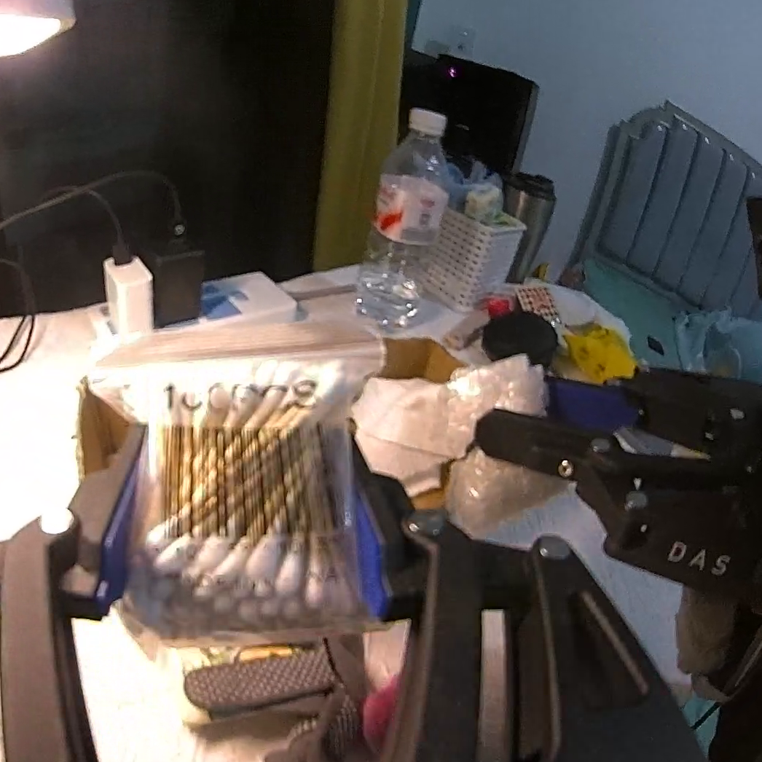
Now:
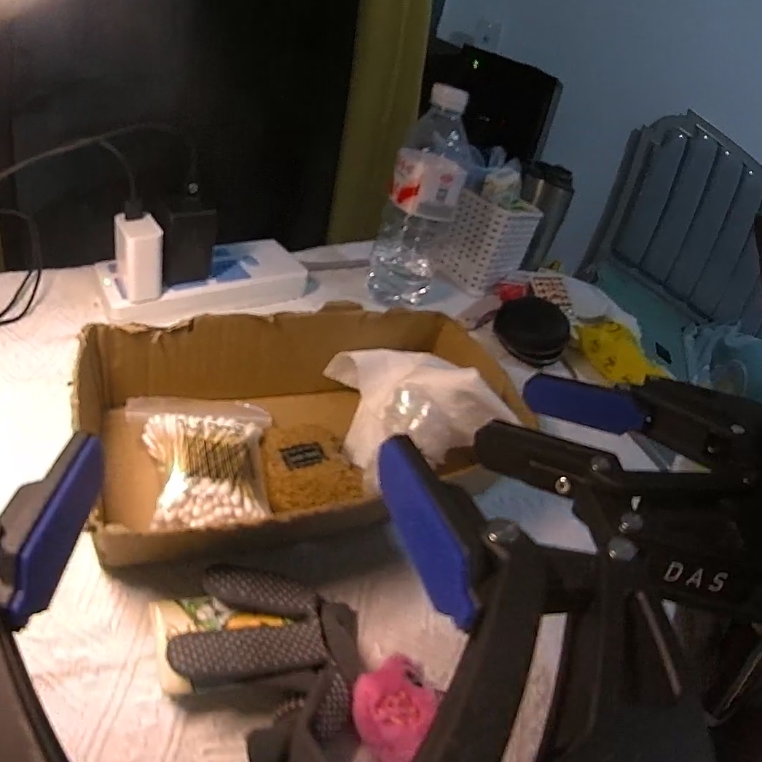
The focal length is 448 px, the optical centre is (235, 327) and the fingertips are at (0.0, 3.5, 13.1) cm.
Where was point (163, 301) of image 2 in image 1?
[156, 342]
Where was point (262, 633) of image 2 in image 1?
[273, 663]
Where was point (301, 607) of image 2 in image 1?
[308, 635]
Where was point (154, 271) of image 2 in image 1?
[145, 313]
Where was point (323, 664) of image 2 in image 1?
[332, 687]
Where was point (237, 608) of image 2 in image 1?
[248, 642]
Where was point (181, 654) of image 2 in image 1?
[198, 687]
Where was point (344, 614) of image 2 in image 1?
[349, 639]
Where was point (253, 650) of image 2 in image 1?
[265, 680]
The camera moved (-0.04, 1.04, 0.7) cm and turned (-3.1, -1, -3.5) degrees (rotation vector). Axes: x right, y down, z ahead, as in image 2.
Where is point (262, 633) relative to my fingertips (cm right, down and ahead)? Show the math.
In image 1: (273, 663)
Lens distortion: too large to triangulate
Depth by eye ≈ 15.4 cm
Right of the camera ≈ 1.1 cm
Down from the camera ≈ 12.7 cm
Offset = (right, down, depth) − fingertips = (1.1, 12.7, 15.4) − (0.0, 3.5, 13.1) = (1.1, 9.2, 2.3) cm
If I closed now, would that point be between the fingertips? no
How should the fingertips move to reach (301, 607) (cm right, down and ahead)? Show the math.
In image 1: (308, 635)
Lens distortion: too large to triangulate
Depth by eye ≈ 17.1 cm
Right of the camera ≈ 3.0 cm
Down from the camera ≈ 12.6 cm
Offset = (right, down, depth) − fingertips = (3.0, 12.6, 17.1) − (0.0, 3.5, 13.1) = (3.0, 9.1, 4.0) cm
If I closed now, would that point be between the fingertips? no
